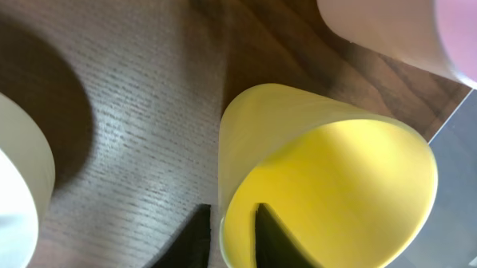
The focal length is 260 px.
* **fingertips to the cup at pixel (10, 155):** 3.3in to the left / 0.7in up / 0.6in forward
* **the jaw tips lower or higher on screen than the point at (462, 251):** higher
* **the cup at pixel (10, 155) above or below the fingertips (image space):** above
